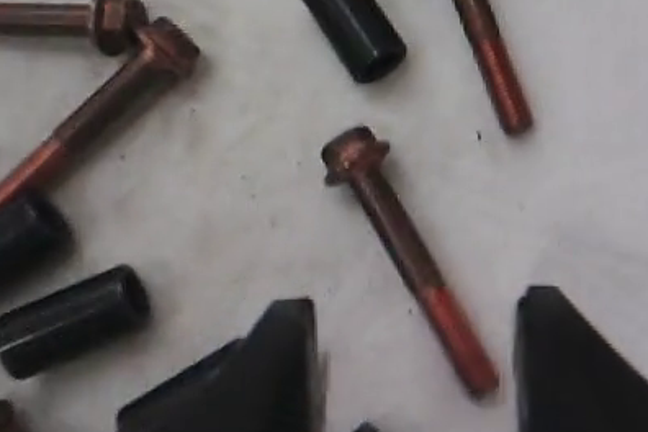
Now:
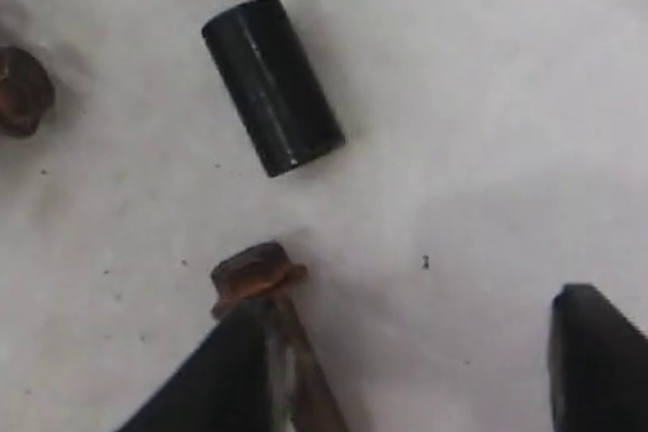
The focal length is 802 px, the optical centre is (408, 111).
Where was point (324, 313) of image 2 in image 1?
[407, 186]
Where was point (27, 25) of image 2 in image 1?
[176, 14]
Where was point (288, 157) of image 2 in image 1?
[366, 55]
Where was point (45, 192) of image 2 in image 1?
[193, 127]
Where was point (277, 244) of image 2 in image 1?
[365, 127]
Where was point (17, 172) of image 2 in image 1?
[173, 116]
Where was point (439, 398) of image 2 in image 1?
[505, 239]
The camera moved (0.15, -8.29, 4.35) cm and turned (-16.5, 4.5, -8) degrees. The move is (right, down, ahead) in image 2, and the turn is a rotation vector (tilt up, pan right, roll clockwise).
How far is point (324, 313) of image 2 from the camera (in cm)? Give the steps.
Match in image 1: (407, 186)
Lens distortion: small
With the camera's turn undone = (407, 186) rotated by (16.5, -4.5, 8) degrees = (349, -52)
Shift in y = -52 - 313 = -365 px
Pixels from centre = -52 - 111 = -163 px
Depth = (focal length * move down - pixels from centre * move ahead) / shift = (802 * (-8.29) - (-163) * 4.35) / (-365) = (-6648.58 - (-709.05)) / (-365) = -5939.53 / (-365) = 16.3 cm
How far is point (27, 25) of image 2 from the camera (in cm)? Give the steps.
Match in image 1: (176, 14)
Lens distortion: small
With the camera's turn undone = (176, 14) rotated by (16.5, -4.5, 8) degrees = (117, -283)
Shift in y = -283 - 25 = -308 px
Pixels from centre = -283 - 111 = -394 px
Depth = (focal length * move down - pixels from centre * move ahead) / shift = (802 * (-8.29) - (-394) * 4.35) / (-308) = (-6648.58 - (-1713.9)) / (-308) = -4934.68 / (-308) = 16.0 cm
